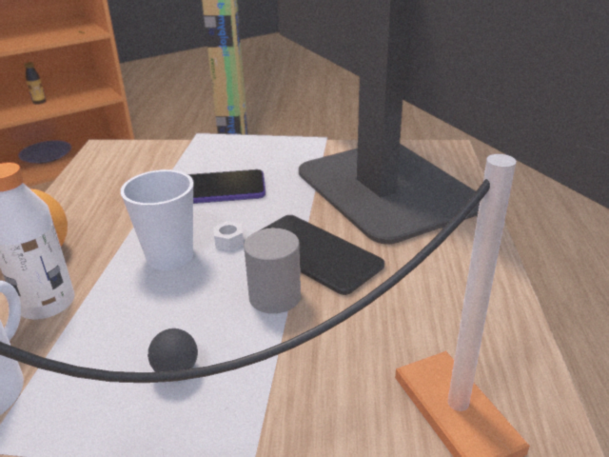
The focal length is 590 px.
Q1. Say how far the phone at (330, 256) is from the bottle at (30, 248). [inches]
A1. ~11.6 inches.

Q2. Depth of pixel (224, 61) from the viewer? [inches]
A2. ~76.5 inches.

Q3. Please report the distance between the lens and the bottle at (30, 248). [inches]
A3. ~20.9 inches.

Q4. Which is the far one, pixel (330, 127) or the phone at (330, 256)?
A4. Pixel (330, 127).

